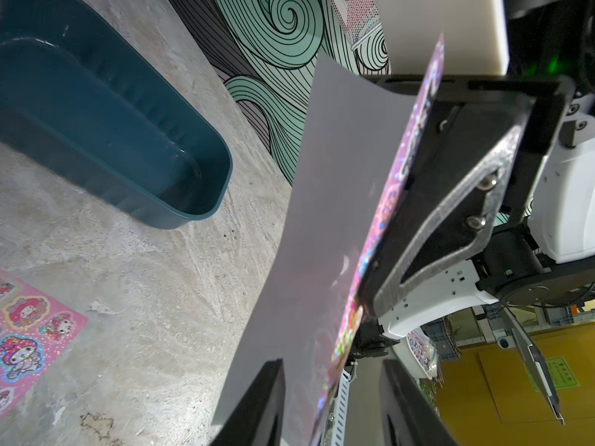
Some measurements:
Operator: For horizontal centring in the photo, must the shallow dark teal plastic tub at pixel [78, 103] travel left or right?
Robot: right
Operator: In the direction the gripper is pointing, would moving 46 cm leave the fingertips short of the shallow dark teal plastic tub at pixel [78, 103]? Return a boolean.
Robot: false
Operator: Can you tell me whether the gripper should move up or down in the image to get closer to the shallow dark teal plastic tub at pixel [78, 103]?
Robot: up
